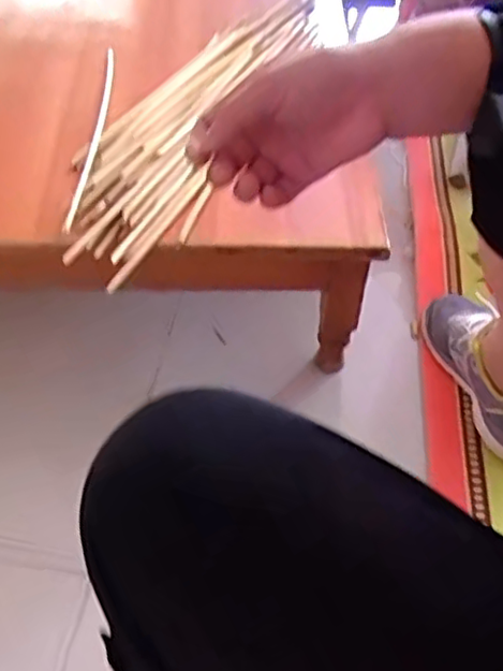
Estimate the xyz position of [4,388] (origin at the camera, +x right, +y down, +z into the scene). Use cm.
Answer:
(-30.9, 6.6, 87.5)

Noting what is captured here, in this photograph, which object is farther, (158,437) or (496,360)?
(496,360)

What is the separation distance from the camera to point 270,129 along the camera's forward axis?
1.398 feet

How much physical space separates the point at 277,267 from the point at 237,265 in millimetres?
45

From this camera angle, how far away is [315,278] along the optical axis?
30.51 inches

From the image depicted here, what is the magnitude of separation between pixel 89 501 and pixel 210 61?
2.317 ft

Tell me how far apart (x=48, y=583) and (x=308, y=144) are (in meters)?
0.522

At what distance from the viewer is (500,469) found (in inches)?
32.59

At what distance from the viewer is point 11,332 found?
2.875 feet

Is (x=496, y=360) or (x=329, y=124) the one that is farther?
(x=496, y=360)

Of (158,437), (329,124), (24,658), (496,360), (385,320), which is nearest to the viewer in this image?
(158,437)

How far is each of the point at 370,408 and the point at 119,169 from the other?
0.505 metres

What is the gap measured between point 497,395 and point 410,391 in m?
0.273

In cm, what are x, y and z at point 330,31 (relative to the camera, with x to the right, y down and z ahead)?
(17.5, -66.9, 156.2)

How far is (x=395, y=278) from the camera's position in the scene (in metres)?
1.035

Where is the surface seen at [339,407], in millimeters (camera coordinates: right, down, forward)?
(126, 103, 1003)

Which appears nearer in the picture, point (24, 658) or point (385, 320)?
point (24, 658)

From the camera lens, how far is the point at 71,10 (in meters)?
1.066

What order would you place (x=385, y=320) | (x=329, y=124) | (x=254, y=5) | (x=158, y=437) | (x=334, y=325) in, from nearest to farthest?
1. (x=158, y=437)
2. (x=329, y=124)
3. (x=334, y=325)
4. (x=385, y=320)
5. (x=254, y=5)

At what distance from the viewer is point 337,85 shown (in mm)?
402

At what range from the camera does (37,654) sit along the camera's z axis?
2.156 feet

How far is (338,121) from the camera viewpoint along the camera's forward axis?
0.412 meters

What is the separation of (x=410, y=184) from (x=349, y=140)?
0.634 metres
